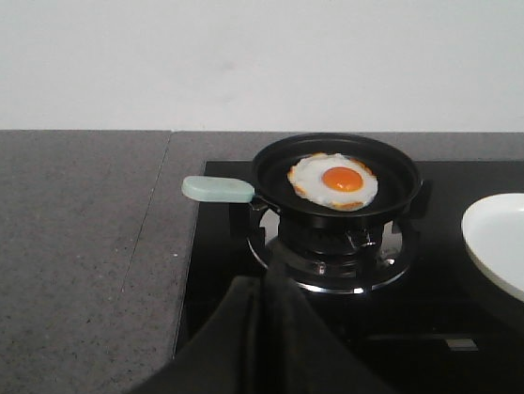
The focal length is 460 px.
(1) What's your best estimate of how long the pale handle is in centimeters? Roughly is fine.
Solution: 6
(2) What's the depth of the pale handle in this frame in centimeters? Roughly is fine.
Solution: 37
